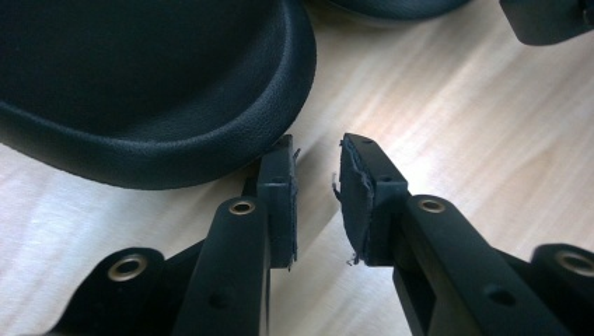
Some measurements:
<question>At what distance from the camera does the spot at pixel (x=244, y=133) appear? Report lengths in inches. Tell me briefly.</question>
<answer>The spot at pixel (x=244, y=133) is at a depth of 3.3 in.</answer>
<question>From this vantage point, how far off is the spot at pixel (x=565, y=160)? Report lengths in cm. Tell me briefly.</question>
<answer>The spot at pixel (x=565, y=160) has a depth from the camera of 13.1 cm.</answer>
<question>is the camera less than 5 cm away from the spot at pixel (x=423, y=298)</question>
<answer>no</answer>
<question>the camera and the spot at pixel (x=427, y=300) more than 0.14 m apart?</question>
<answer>no</answer>
